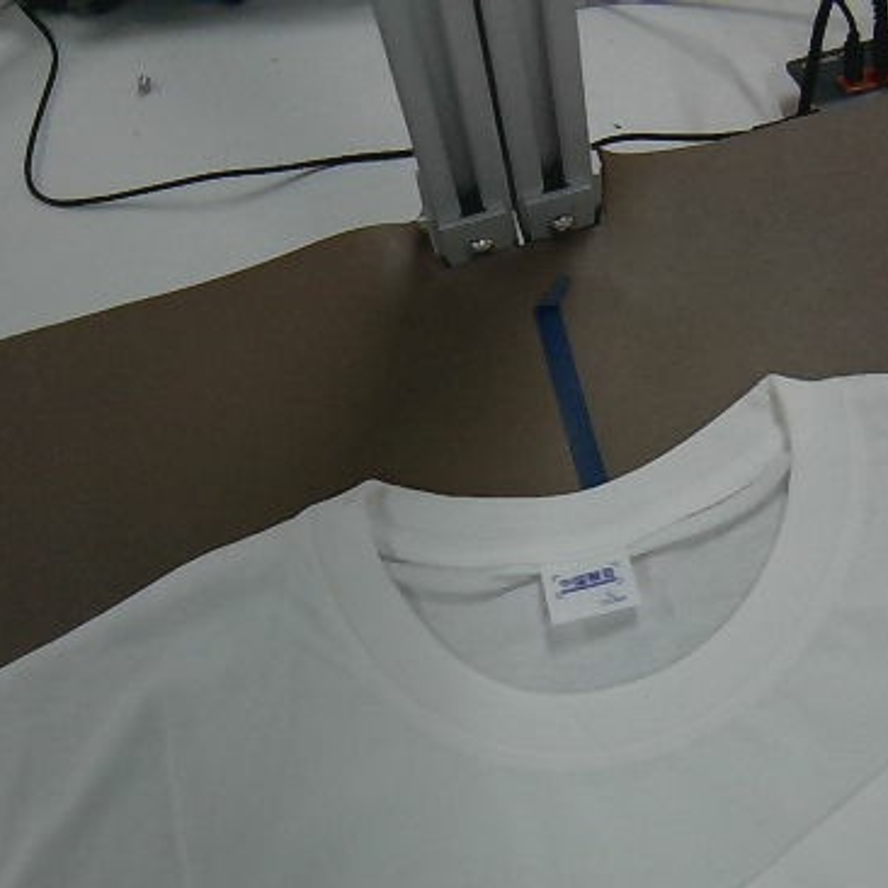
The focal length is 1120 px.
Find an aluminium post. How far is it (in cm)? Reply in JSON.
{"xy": [513, 120], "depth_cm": 38.5}
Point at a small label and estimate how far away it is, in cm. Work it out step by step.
Position in the image: (590, 593)
Edge pixels: (546, 599), (634, 580)
Span in the image = sqrt((634 - 546)**2 + (599 - 580)**2) = 90 px
Real span ~ 3.1 cm
Distance = focal length * real span / span in the image = 1120 * 3.1 / 90 = 38.6 cm
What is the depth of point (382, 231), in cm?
45.1
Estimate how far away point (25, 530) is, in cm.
41.6
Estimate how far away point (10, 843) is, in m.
0.37
